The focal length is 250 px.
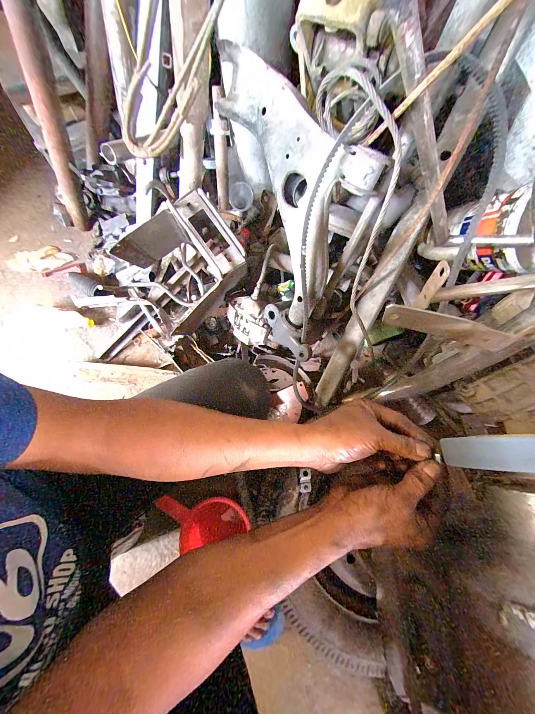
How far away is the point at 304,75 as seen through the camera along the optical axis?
38.1cm

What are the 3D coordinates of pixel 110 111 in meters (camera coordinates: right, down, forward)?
(-0.502, -0.786, 0.806)

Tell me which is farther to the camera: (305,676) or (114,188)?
(114,188)

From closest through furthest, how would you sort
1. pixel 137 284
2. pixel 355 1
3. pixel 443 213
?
1. pixel 355 1
2. pixel 443 213
3. pixel 137 284

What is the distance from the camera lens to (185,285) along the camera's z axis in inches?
31.43

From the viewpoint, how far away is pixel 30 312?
836 millimetres

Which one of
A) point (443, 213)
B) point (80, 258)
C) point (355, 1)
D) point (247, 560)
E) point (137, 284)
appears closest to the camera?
point (247, 560)

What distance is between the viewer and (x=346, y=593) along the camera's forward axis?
51.7cm

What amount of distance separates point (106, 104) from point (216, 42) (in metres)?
0.564

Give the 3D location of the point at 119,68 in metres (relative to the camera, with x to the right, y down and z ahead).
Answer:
(-0.355, -0.693, 0.606)

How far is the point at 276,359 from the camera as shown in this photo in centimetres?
77.0

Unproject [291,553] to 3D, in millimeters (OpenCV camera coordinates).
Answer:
(24, 194, 249)

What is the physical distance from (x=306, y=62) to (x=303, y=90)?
51 mm

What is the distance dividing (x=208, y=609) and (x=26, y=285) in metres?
1.203

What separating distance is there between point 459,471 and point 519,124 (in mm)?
783

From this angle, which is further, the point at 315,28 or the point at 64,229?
the point at 64,229

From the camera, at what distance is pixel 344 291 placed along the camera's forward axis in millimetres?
659

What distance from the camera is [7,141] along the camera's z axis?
0.945m

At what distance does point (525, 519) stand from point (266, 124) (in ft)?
2.041

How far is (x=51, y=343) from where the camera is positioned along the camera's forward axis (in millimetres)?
841

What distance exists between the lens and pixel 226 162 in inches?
31.02

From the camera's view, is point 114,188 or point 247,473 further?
point 114,188

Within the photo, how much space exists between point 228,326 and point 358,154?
565mm
